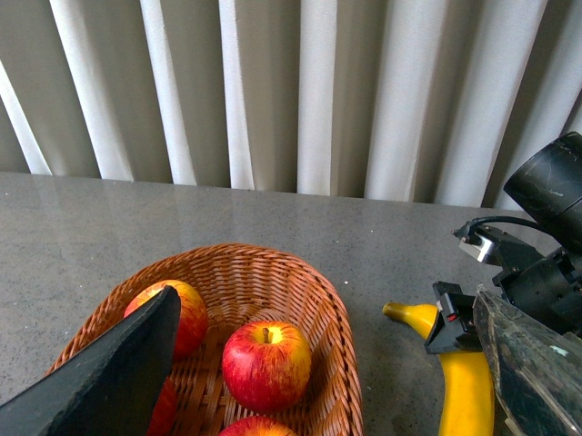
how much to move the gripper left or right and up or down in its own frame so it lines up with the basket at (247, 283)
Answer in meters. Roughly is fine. To center the basket at (247, 283) on the tool axis, the gripper moves 0.06 meters to the left and 0.20 meters down.
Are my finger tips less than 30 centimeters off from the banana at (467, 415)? yes
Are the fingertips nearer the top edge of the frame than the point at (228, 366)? Yes.
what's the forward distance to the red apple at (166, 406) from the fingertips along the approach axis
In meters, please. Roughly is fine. Projected onto the approach axis, the distance from the fingertips to the red apple at (166, 406) comes to 0.09 meters.
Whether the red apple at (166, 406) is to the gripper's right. no
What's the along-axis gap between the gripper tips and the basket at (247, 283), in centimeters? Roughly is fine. Counting only the direction the gripper points, the basket at (247, 283) is ahead of the jaw tips by 25 centimeters.
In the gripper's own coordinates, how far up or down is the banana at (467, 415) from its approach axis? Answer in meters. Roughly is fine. For the arm to point straight at the banana at (467, 415), its up/down shift in the gripper's frame is 0.20 meters down.
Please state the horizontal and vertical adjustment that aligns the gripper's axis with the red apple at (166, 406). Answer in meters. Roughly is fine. The alignment correction needed for the red apple at (166, 406) in the end effector's frame is 0.10 meters to the left and 0.18 meters down.
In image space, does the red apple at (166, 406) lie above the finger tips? No.
